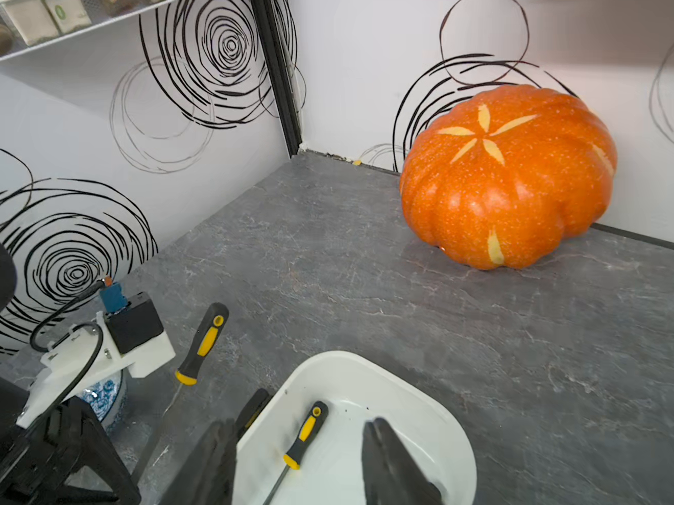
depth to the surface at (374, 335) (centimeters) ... 42.5
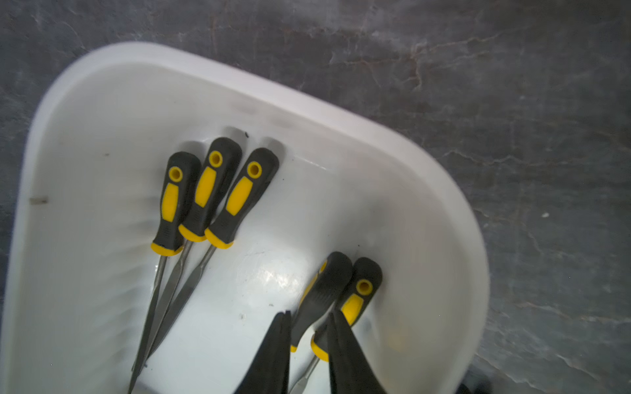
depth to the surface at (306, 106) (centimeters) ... 6.4
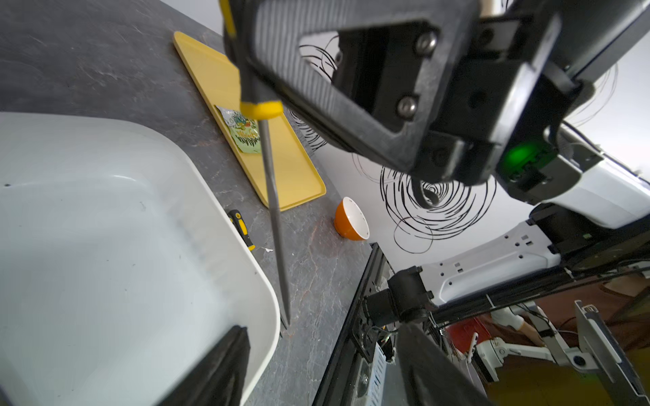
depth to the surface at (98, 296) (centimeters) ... 18.4
